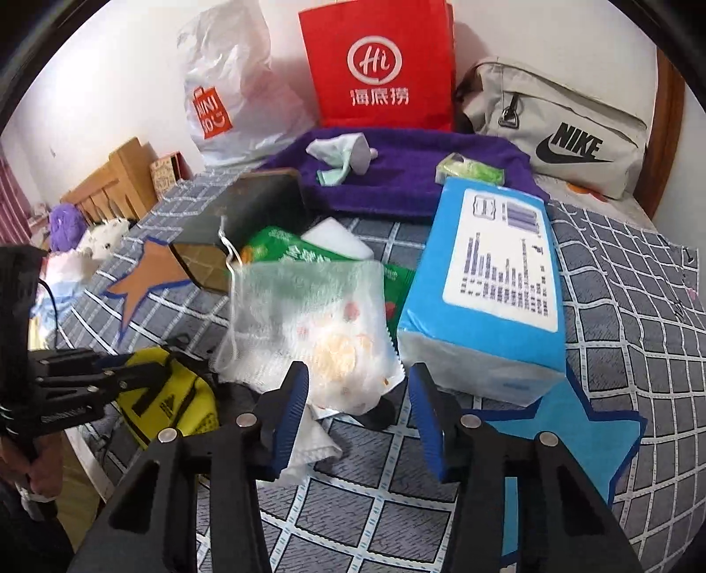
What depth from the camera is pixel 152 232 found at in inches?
12.98

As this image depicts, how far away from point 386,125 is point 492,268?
36.3 cm

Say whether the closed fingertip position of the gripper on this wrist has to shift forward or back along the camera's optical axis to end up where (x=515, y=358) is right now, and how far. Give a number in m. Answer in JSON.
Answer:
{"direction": "back", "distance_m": 0.024}

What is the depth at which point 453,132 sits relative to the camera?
0.361 m

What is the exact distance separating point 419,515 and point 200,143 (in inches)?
24.76

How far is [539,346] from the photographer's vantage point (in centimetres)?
10.6

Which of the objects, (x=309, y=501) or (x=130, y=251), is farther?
(x=130, y=251)

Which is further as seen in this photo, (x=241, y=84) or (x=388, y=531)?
(x=241, y=84)

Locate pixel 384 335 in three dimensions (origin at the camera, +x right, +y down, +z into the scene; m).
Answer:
(0.015, 0.020, 0.155)

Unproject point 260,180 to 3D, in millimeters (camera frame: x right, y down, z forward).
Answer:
(-95, -117, 233)

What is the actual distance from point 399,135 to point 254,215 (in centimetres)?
29.1

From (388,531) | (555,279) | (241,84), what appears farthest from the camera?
(241,84)

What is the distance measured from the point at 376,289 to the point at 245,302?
0.275 ft

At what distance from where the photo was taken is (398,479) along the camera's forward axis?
0.123m

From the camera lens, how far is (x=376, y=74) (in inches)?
12.21

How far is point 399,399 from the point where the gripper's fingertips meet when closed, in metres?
0.041

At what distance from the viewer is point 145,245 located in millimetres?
310

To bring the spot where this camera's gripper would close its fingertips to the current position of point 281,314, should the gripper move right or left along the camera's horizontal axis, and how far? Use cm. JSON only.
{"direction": "left", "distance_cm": 5.0}

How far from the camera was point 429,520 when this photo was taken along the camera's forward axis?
106mm

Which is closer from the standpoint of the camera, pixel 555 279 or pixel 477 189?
pixel 555 279

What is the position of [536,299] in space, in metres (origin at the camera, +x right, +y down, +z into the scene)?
(0.093, 0.000, 0.120)

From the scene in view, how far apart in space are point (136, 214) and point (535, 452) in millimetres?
1283

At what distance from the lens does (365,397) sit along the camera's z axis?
14.2 cm

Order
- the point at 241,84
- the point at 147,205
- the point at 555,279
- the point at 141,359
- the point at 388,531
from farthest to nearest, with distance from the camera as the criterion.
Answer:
the point at 147,205 → the point at 241,84 → the point at 141,359 → the point at 555,279 → the point at 388,531

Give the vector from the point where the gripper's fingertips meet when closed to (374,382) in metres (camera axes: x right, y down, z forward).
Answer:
(0.008, 0.009, 0.015)

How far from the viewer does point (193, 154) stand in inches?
24.86

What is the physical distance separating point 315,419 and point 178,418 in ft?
0.305
